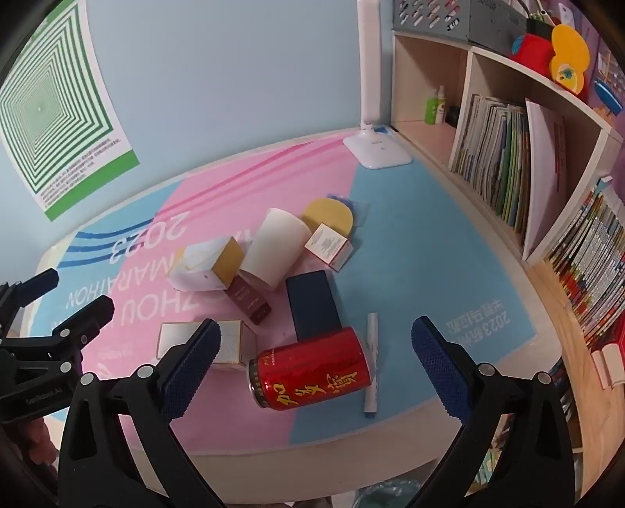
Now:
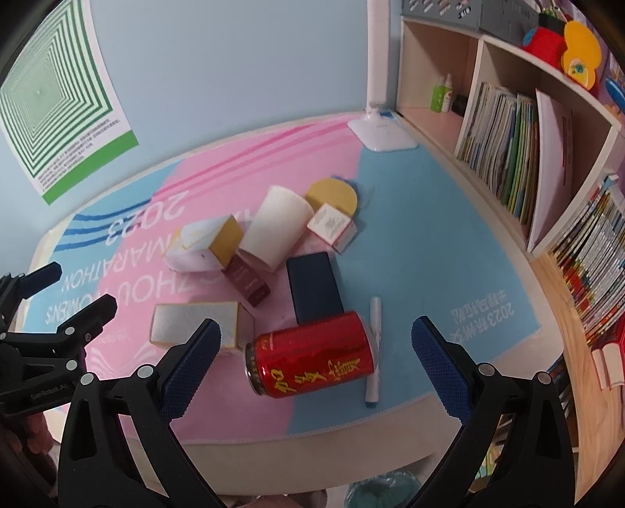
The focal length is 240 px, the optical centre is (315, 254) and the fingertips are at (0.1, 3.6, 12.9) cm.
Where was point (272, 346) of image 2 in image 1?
[274, 361]
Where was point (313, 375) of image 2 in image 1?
[313, 388]
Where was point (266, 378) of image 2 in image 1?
[269, 392]
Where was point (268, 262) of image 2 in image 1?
[268, 281]
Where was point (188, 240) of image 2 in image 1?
[191, 260]
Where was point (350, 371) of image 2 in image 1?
[348, 384]
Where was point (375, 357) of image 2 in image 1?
[371, 370]
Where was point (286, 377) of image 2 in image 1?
[288, 390]
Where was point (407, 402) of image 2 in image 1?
[404, 411]
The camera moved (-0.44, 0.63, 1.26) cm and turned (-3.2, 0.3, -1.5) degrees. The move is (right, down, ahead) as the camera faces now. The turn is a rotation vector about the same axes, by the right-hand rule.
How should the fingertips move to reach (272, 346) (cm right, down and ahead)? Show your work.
Same point in image 1: (274, 361)
Lens distortion: small
Corrected for the turn = (274, 361) rotated by (3.2, -0.3, 1.5) degrees = (271, 344)
Shift in y = 344 - 346 = -2 px, too small to triangulate
Depth by eye ≈ 18.7 cm
Right of the camera ≈ -3.5 cm
Down from the camera ≈ 7.6 cm
From the fingertips = (right, down, depth) - fingertips = (-3.5, 7.6, 18.7) - (0.1, 3.6, 12.9) = (-3.6, 4.0, 5.8) cm
Would closing now pinch that exact spot? no
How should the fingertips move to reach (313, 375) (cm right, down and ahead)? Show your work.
Same point in image 1: (313, 388)
Lens distortion: too large to triangulate
Depth by eye ≈ 17.6 cm
Right of the camera ≈ -0.2 cm
Down from the camera ≈ 9.7 cm
From the fingertips = (right, down, depth) - fingertips = (-0.2, 9.7, 17.6) - (0.1, 3.6, 12.9) = (-0.3, 6.1, 4.7) cm
Would closing now pinch that exact spot? no
